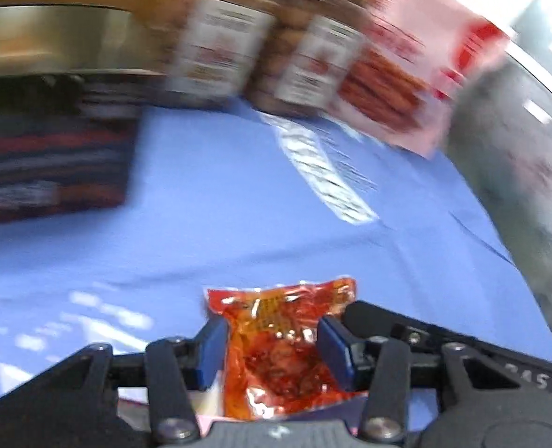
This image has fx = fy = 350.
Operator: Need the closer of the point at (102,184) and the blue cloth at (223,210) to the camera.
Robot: The point at (102,184)
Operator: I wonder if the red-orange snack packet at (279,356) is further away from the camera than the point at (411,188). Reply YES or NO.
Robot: NO
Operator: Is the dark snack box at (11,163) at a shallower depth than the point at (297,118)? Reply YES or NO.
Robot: YES
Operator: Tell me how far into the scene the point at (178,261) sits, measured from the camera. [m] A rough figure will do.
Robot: 0.18 m
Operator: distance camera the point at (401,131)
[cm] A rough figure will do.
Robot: 42 cm
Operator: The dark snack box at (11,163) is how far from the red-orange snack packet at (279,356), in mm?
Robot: 151 mm
